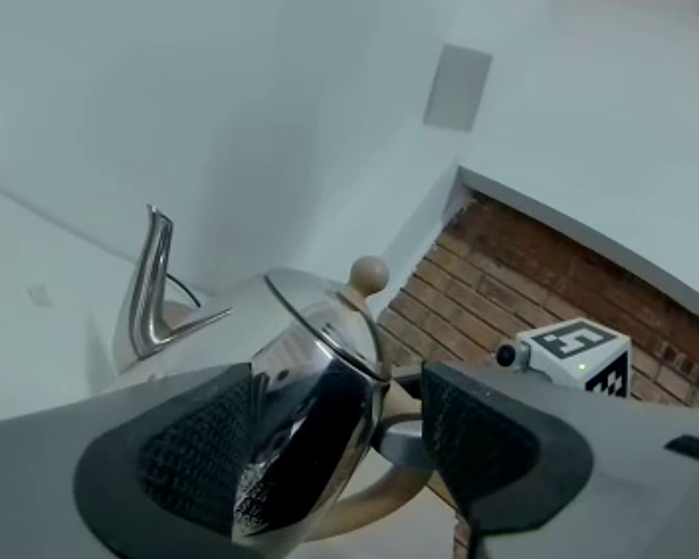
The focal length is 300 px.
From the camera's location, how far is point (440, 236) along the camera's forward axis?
2.806 feet

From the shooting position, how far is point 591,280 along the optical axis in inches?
27.01

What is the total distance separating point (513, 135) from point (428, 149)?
25.4 cm

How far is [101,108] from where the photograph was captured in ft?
0.85

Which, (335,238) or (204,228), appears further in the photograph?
(335,238)

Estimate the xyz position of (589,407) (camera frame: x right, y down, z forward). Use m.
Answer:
(0.054, 0.031, 0.058)

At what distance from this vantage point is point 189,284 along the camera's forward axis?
0.53 m

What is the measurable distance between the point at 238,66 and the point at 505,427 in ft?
1.60

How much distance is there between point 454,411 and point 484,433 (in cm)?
1.2

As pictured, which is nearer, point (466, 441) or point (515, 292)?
point (466, 441)

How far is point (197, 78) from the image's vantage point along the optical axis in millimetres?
320

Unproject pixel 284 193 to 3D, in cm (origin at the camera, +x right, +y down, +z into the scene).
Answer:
(-13.1, -17.0, 56.7)

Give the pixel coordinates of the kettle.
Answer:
(307,413)

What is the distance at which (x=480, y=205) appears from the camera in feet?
2.77

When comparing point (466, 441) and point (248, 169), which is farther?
point (248, 169)

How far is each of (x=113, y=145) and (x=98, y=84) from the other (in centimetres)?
8.3

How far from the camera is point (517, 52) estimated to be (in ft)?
2.15

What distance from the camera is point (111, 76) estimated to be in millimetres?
243
